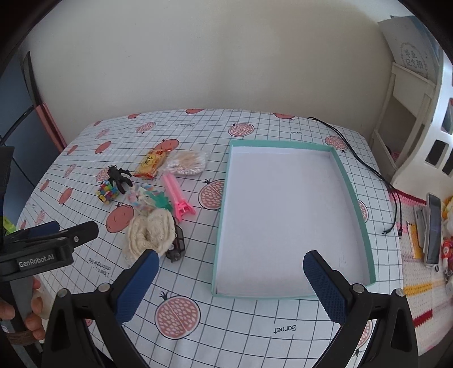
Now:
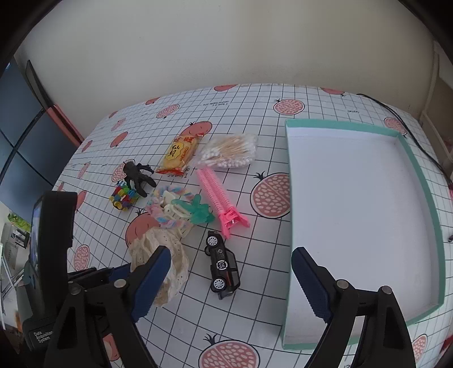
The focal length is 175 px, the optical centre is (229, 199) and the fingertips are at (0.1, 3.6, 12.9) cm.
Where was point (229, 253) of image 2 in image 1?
[178, 228]
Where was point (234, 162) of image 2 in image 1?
[189, 170]
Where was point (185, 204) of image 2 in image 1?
[153, 196]
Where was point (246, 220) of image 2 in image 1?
[193, 210]
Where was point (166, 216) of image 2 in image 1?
[139, 202]
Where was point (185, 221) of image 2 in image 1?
[151, 207]
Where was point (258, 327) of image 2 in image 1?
[198, 285]
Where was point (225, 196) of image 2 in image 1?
[180, 193]
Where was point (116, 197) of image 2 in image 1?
[102, 192]
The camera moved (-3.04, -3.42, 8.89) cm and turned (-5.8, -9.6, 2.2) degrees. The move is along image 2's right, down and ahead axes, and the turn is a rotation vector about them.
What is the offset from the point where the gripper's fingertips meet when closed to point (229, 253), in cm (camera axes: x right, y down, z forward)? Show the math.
In image 1: (178, 228)
Lens distortion: small
With the camera's turn undone = (178, 228) rotated by (5.8, 9.6, -2.2) degrees = (210, 211)
Disparity in y = 211 - 253 = -42 px
Pixels from centre = 211 - 199 = 12 px
Depth = (focal length × move down - pixels from centre × move ahead) / disparity = (175 × (-3.42) - 12 × 8.89) / (-42) = (-598.5 - 106.68) / (-42) = -705.18 / (-42) = 16.8 cm
Right of the camera ≈ 0.0 cm
Down from the camera ≈ 5.4 cm
From the fingertips = (right, down, depth) - fingertips = (0.0, 5.4, 16.8) - (0.1, 3.6, 12.9) = (-0.1, 1.8, 3.9) cm
Would the fingertips close on that exact spot? no
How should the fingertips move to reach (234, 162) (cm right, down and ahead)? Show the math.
In image 1: (189, 170)
Lens distortion: too large to triangulate
Depth ≈ 22.4 cm
Right of the camera ≈ 0.6 cm
Down from the camera ≈ -4.9 cm
From the fingertips = (right, down, depth) - fingertips = (0.6, -4.9, 22.4) - (0.1, 3.6, 12.9) = (0.5, -8.5, 9.5) cm
Would the fingertips close on that exact spot? no
